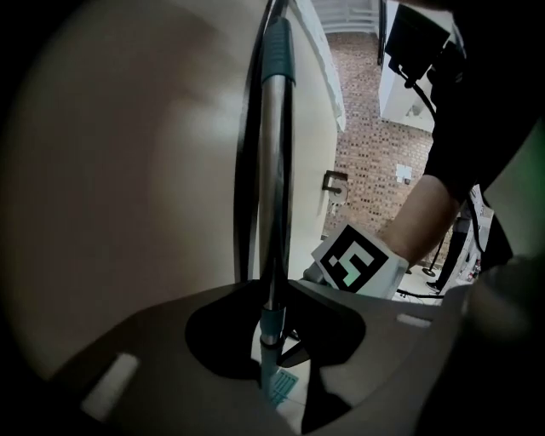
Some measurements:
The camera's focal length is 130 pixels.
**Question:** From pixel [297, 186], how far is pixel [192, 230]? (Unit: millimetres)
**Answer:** 264

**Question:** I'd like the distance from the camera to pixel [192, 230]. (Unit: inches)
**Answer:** 4

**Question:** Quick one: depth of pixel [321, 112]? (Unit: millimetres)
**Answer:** 367

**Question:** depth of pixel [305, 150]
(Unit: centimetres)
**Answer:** 31

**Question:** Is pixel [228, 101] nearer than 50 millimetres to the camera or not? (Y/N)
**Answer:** N

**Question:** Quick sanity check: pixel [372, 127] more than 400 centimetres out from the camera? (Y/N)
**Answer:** N

